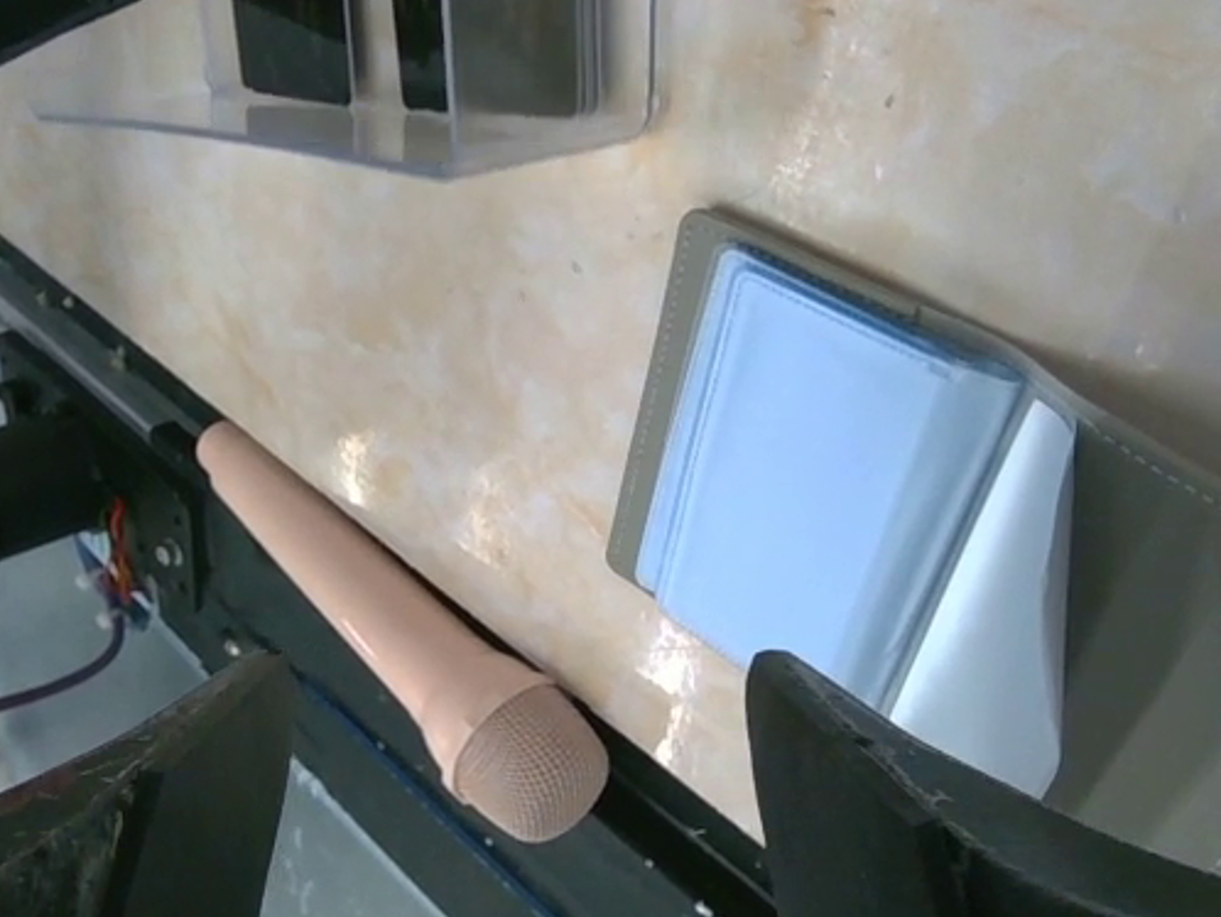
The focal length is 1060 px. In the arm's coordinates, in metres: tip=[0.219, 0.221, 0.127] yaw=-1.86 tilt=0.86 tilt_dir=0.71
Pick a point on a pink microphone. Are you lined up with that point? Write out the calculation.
Pink microphone: pixel (366, 641)
Where the gripper would land if lowered straight down: (881, 467)
Offset right in the picture ≈ -0.174 m
Offset up in the picture ≈ -0.116 m
Picture right, in the arm's axes = (cos(yaw), sin(yaw)) = (cos(-1.86), sin(-1.86)) = (-0.285, -0.958)
Picture up, in the arm's axes = (-sin(yaw), cos(yaw)) = (0.958, -0.285)
Move = offset right × picture right + offset up × picture up = -0.174 × (-0.285, -0.958) + (-0.116) × (0.958, -0.285) = (-0.062, 0.200) m
Goal = tip + move = (0.219, 0.221) + (-0.062, 0.200) = (0.157, 0.421) m
Length of the move = √((-0.062)² + 0.200²) = 0.209 m
Lined up (within 0.02 m)? 0.209 ≥ 0.02, so no
